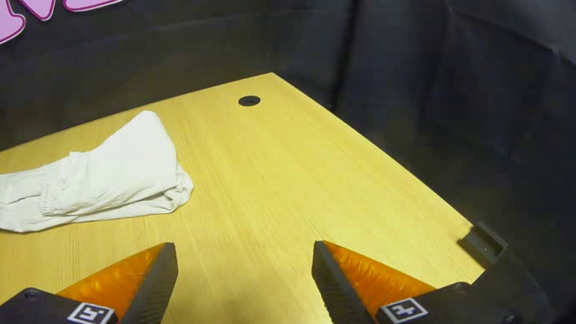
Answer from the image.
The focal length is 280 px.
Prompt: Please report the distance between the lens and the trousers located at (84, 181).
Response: 37.4 cm

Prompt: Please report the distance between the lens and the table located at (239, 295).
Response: 29.1 cm

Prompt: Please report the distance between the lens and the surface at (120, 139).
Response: 43.4 cm

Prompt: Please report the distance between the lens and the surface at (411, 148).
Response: 88.6 cm

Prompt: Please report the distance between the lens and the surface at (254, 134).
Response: 54.9 cm

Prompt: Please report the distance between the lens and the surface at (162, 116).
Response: 60.4 cm

